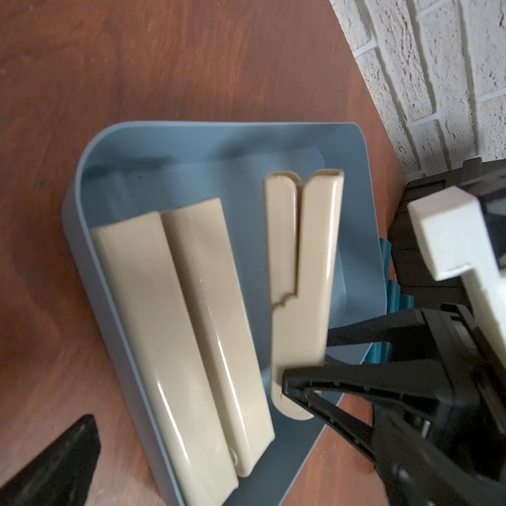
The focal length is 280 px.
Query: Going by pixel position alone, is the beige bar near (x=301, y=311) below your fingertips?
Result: no
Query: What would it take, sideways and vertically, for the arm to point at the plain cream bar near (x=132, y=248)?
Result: left by 3.9 centimeters, up by 4.5 centimeters
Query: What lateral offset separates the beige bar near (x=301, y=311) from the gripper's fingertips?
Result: right by 3.0 centimeters
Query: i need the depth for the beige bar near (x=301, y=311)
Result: 14.4 centimeters
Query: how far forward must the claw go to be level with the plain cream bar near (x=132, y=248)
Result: 2.9 centimeters
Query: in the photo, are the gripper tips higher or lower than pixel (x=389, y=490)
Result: higher
